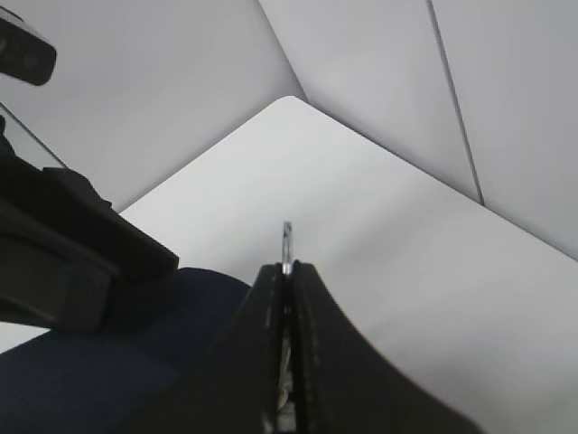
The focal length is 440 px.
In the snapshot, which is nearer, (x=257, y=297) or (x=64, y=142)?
(x=257, y=297)

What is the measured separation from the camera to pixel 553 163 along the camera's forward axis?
28.1 centimetres

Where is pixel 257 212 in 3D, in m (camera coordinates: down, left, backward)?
(0.014, 0.041, -0.540)

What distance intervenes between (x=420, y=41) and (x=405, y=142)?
0.513 ft

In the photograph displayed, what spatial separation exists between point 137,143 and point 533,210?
544 millimetres

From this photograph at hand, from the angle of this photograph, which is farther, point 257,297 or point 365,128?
point 365,128

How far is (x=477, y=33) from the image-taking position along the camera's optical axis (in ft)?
0.884

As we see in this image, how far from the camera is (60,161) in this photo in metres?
0.635

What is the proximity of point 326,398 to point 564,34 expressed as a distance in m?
0.225

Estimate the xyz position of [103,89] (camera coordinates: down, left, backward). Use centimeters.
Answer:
(-15.4, 26.0, -61.9)

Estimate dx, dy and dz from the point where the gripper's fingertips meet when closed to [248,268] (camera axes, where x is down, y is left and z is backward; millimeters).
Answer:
(48, 44, -353)

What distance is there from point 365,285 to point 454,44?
0.665 feet

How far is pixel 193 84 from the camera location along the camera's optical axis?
0.673m

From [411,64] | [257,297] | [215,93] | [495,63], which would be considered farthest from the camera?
[215,93]

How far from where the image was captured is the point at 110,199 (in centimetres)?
69.4

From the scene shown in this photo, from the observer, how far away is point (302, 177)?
0.547m

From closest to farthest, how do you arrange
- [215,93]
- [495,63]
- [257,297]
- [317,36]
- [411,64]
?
[257,297], [495,63], [411,64], [317,36], [215,93]

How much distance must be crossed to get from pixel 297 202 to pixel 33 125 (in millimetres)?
377

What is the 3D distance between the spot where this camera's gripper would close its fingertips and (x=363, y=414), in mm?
63

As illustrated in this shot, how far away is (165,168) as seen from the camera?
713mm

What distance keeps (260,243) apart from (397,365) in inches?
8.54

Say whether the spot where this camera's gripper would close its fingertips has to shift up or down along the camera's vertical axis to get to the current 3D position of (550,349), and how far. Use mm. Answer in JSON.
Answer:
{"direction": "down", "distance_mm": 68}

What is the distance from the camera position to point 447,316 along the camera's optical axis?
0.330 metres

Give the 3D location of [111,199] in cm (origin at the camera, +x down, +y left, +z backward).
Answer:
(-0.2, 28.0, -69.5)

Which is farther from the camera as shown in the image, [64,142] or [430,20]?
[64,142]

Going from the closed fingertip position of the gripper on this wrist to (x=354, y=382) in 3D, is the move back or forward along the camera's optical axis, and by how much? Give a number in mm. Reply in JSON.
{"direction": "back", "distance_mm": 54}

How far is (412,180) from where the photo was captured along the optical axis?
1.478ft
